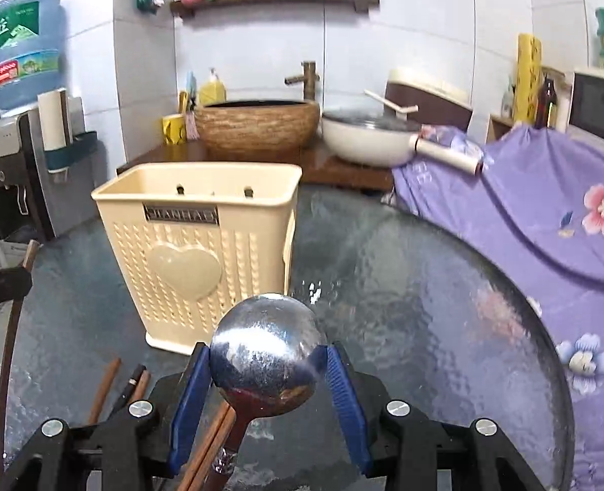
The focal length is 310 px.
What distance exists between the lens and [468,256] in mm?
443

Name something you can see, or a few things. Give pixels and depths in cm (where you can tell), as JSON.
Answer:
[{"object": "metal spoon", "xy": [264, 344], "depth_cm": 11.2}, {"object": "chopstick", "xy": [11, 341]}, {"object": "cream perforated utensil holder", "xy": [196, 251], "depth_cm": 19.3}]

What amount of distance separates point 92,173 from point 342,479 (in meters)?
1.113

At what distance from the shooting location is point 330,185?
79.1 cm

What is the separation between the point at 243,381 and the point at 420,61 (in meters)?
1.248

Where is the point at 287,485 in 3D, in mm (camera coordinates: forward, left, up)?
(164, 5, -162)

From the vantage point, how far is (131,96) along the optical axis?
81.5 cm

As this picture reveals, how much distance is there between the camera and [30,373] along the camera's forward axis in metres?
0.200

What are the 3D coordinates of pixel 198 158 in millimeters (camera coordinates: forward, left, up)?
(839, 292, 256)

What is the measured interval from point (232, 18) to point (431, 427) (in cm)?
130.7

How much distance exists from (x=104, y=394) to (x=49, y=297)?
197 millimetres

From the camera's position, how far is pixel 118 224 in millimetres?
190

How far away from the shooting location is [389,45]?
958mm

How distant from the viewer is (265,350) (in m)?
0.111

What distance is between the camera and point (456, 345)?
28.6cm

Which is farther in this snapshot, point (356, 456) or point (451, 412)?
point (451, 412)

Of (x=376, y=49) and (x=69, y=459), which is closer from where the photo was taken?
(x=69, y=459)

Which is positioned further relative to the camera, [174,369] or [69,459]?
[174,369]
